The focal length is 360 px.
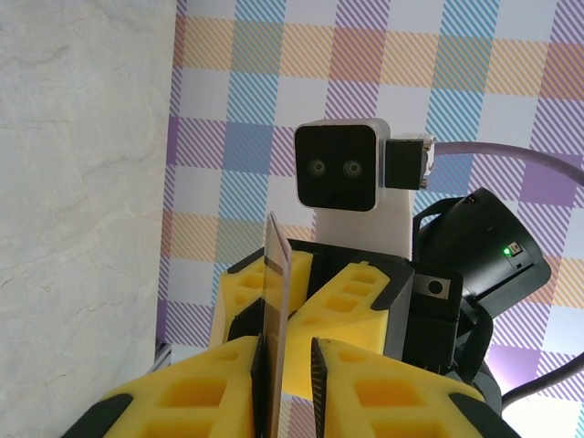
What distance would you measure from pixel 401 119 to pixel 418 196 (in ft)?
0.457

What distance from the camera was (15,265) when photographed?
0.308 m

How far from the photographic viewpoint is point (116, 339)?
0.495 meters

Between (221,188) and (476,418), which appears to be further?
(221,188)

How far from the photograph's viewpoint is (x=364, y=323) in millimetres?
108

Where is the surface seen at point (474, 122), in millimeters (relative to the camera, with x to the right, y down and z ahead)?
(327, -169, 618)

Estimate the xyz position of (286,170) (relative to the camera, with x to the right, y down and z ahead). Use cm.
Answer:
(-0.1, -9.1, 65.4)

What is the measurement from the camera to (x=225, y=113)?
648mm

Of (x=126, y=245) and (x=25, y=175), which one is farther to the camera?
(x=126, y=245)

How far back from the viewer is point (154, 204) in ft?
1.858

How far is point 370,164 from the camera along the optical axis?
0.167m

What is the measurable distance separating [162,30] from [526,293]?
555mm

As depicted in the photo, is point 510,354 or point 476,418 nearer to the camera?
point 476,418

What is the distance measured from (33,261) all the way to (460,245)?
1.182 ft

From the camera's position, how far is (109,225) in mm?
446

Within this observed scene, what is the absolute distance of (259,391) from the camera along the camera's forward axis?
0.076 metres

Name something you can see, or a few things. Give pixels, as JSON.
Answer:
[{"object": "card", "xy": [276, 274]}]

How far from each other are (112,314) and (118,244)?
0.315 feet
